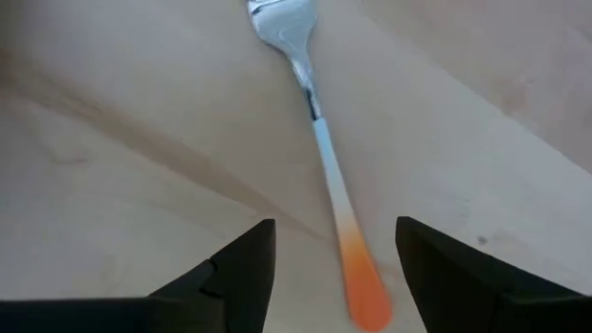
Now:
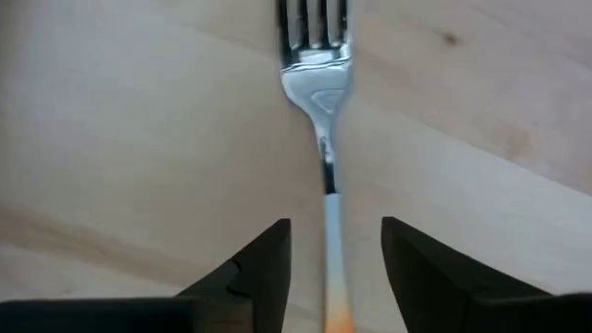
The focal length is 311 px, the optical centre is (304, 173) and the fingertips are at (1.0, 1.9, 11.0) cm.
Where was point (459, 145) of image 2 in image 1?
[459, 90]
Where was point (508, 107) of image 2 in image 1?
[509, 61]
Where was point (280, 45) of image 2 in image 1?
out of view
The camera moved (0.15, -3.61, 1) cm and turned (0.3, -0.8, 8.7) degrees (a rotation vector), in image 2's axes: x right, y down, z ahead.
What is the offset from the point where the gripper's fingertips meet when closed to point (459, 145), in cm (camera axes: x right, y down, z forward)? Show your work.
In image 1: (459, 90)
Lens distortion: small
Without the rotation = (459, 90) rotated by (-0.3, 0.8, -8.7) degrees = (450, 68)
Shift in y = 68 - 145 = -77 px
Pixels from centre = 68 - 173 = -105 px
Depth = (focal length * move down - pixels from centre * move ahead) / shift = (311 * (-3.61) - (-105) * 1) / (-77) = (-1122.71 - (-105)) / (-77) = -1017.71 / (-77) = 13.2 cm
Right of the camera = (x - centre x) * depth / focal length = (459 - 304) * 13.2 / 311 = 6.6 cm
Down from the camera = (y - centre y) * depth / focal length = (145 - 173) * 13.2 / 311 = -1.2 cm
From the fingertips = (right, down, depth) - fingertips = (6.6, -1.2, 13.2) - (1.0, 1.9, 11.0) = (5.6, -3.1, 2.2) cm
Between the fingers? no
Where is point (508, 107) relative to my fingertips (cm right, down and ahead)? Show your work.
In image 1: (509, 61)
Lens distortion: small
Without the rotation = (509, 61) rotated by (-0.3, 0.8, -8.7) degrees = (495, 32)
Shift in y = 32 - 107 = -75 px
Pixels from centre = 32 - 173 = -141 px
Depth = (focal length * move down - pixels from centre * move ahead) / shift = (311 * (-3.61) - (-141) * 1) / (-75) = (-1122.71 - (-141)) / (-75) = -981.71 / (-75) = 13.1 cm
Right of the camera = (x - centre x) * depth / focal length = (508 - 304) * 13.1 / 311 = 8.6 cm
Down from the camera = (y - centre y) * depth / focal length = (107 - 173) * 13.1 / 311 = -2.8 cm
From the fingertips = (right, down, depth) - fingertips = (8.6, -2.8, 13.1) - (1.0, 1.9, 11.0) = (7.6, -4.7, 2.1) cm
Between the fingers? no
